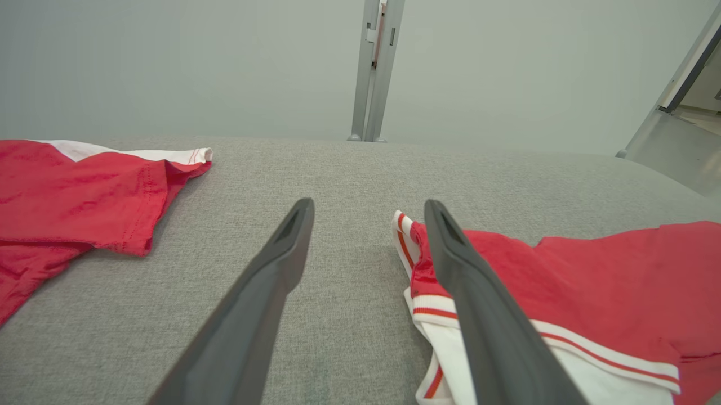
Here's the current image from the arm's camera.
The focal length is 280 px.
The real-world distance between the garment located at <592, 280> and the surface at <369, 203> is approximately 19.4 cm.
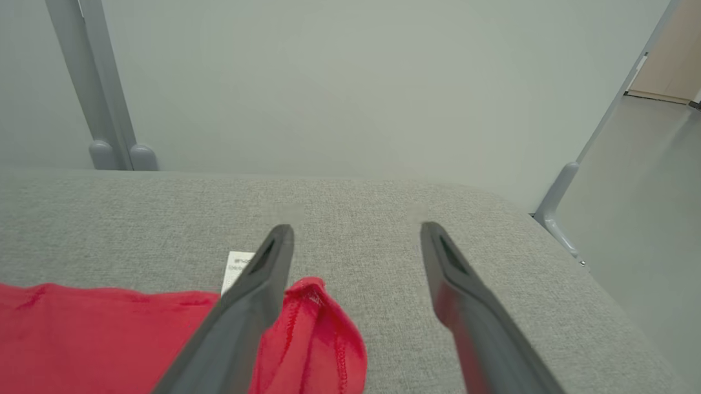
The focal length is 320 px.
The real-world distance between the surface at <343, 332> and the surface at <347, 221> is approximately 11.0 cm.
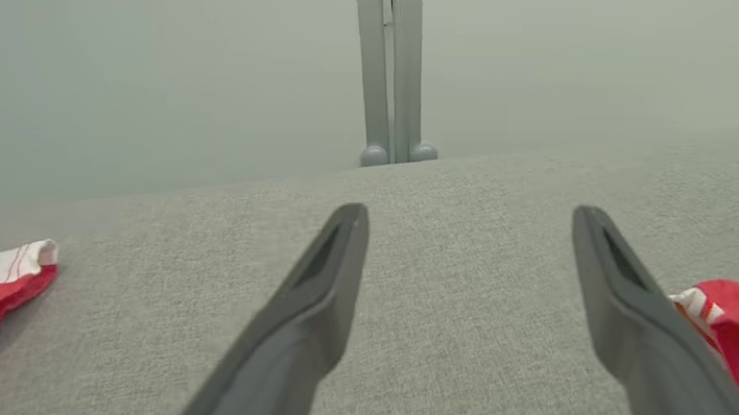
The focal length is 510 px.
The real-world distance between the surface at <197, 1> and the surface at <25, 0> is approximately 17.1 cm.
